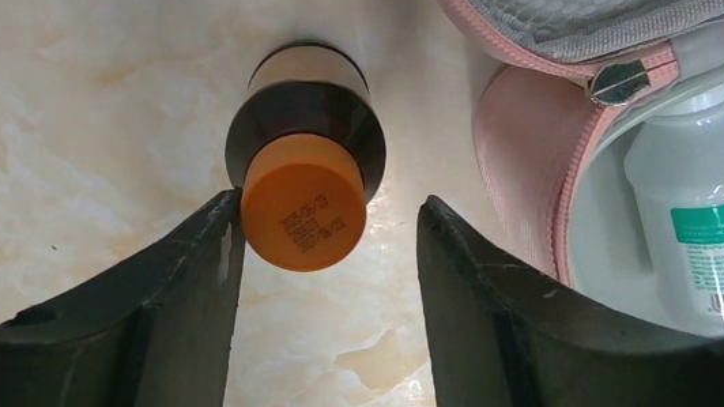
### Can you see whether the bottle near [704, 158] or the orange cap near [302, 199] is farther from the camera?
bottle

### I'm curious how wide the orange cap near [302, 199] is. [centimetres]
2.7

